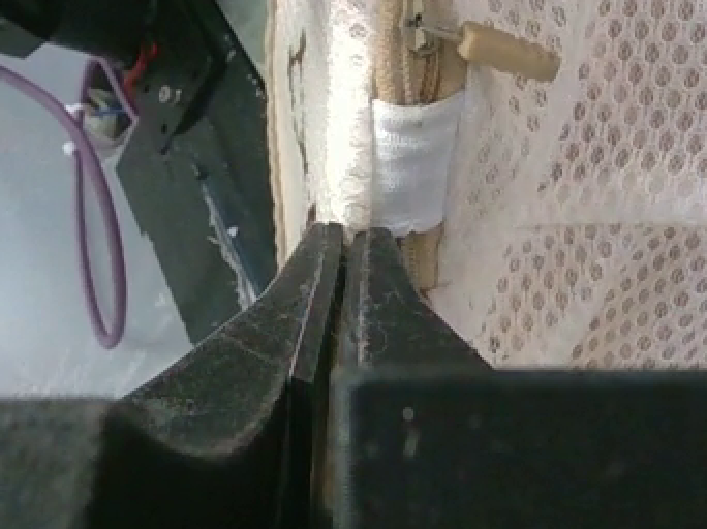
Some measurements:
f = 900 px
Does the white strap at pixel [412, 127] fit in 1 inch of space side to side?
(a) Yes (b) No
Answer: a
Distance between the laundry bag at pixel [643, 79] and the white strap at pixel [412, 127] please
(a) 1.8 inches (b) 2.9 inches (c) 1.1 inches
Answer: a
